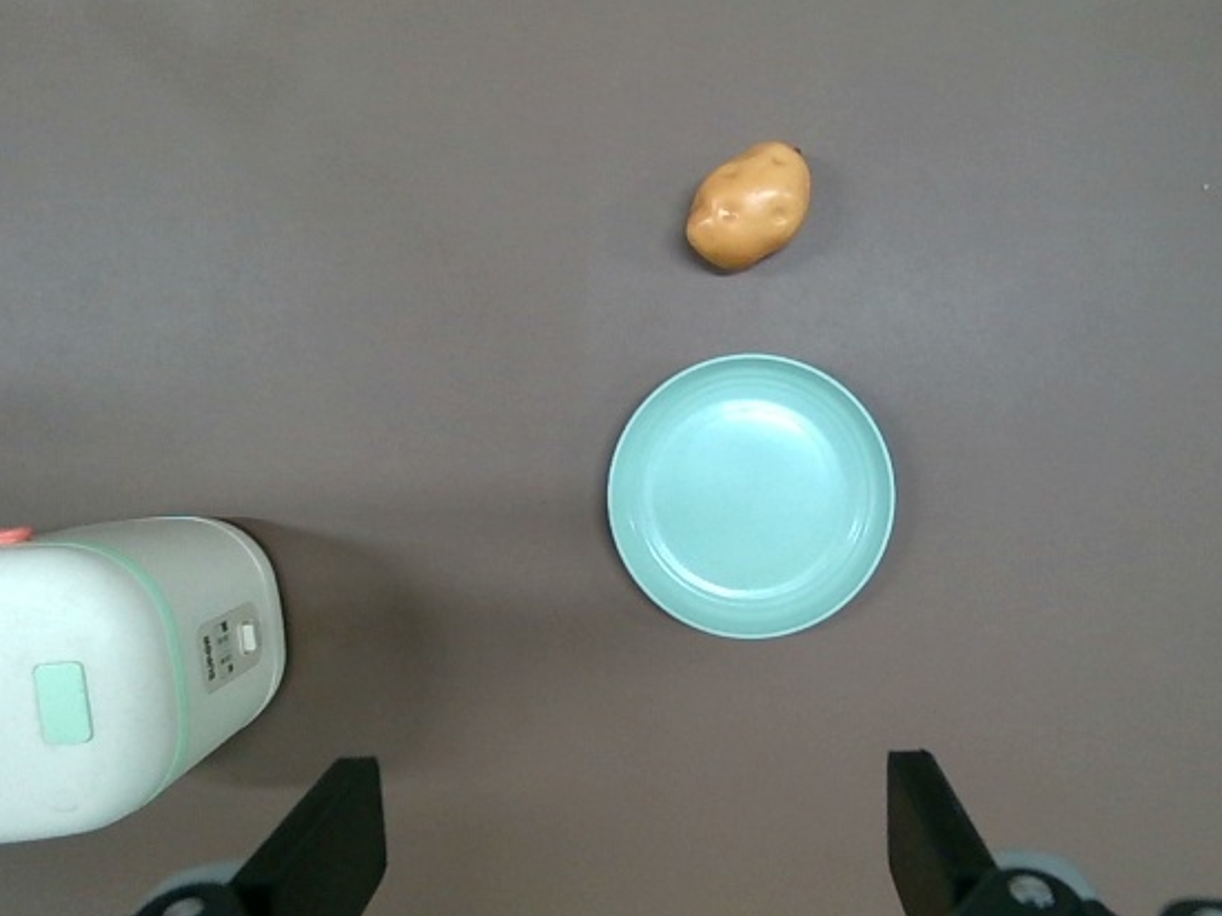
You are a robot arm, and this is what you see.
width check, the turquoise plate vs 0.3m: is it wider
No
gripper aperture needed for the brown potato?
0.089m
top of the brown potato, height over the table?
0.055m
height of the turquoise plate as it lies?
0.019m
